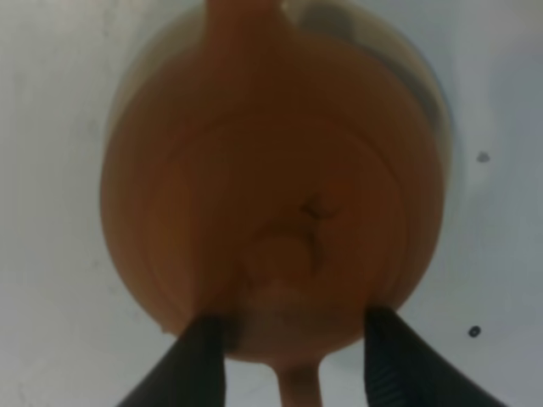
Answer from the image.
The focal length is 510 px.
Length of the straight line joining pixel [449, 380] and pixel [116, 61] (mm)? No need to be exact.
126 millimetres
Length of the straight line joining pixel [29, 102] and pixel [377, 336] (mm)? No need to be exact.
124 millimetres
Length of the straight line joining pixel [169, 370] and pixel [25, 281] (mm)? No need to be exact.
108 millimetres
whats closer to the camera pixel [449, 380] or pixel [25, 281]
pixel [449, 380]
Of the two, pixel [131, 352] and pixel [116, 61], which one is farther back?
pixel [131, 352]
